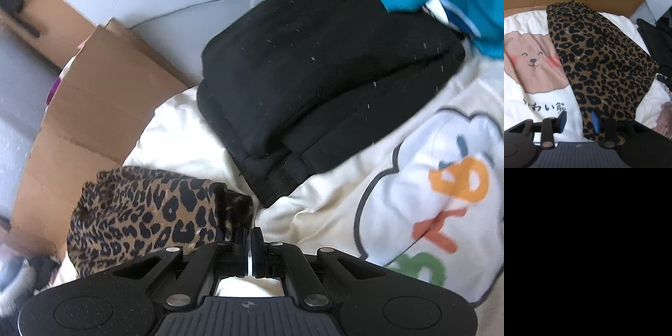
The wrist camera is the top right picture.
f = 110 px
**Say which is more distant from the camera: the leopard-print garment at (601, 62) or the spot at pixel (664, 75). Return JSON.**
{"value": "spot at pixel (664, 75)"}

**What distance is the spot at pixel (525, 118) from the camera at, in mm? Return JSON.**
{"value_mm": 161}

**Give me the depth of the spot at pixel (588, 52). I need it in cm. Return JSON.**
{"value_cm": 22.9}

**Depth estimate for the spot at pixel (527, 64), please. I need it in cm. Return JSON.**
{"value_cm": 19.7}

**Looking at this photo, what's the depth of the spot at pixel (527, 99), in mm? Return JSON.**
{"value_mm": 174}

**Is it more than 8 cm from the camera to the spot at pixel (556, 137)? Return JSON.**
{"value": true}

